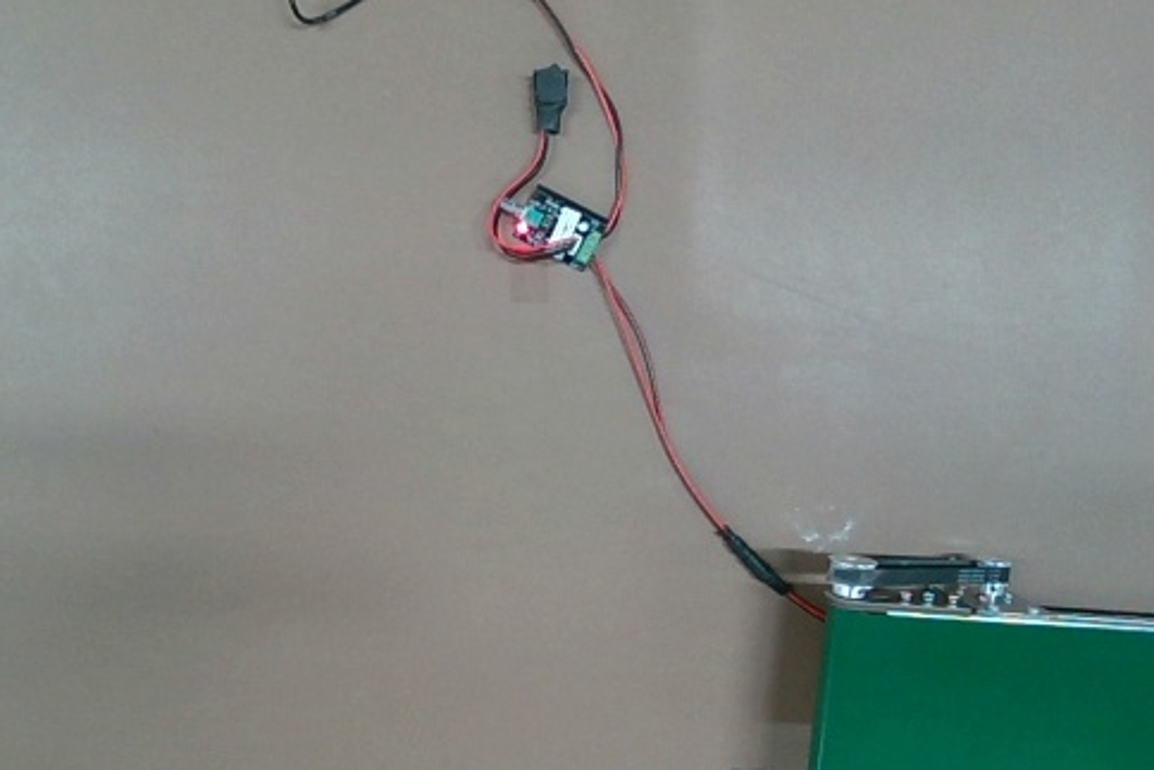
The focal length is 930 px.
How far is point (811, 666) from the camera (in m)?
0.611
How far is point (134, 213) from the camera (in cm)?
56.3
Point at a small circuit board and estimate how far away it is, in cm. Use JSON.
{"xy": [551, 222], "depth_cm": 56.1}
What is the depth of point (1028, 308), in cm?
58.3
